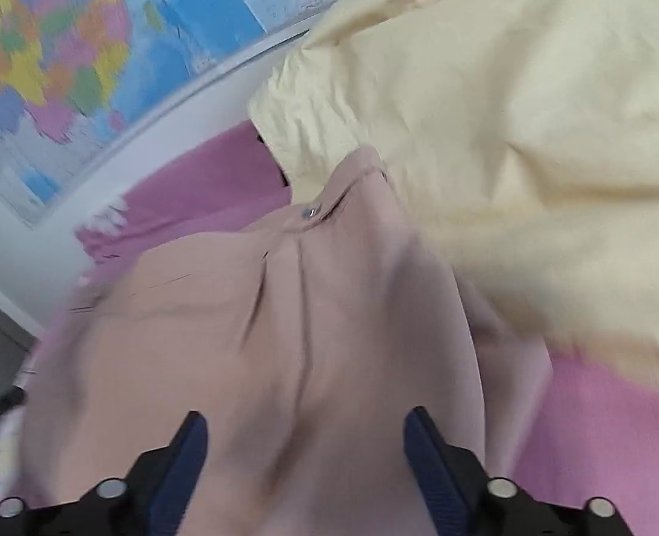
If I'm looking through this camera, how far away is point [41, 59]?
Around 358 millimetres.
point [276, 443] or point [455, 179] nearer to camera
Going with point [276, 443].
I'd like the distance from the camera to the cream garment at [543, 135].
The depth is 157 millimetres.
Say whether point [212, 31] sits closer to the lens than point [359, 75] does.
nope
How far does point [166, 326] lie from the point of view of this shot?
220 millimetres or so.
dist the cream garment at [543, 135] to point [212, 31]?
Roughly 352 millimetres in a straight line.
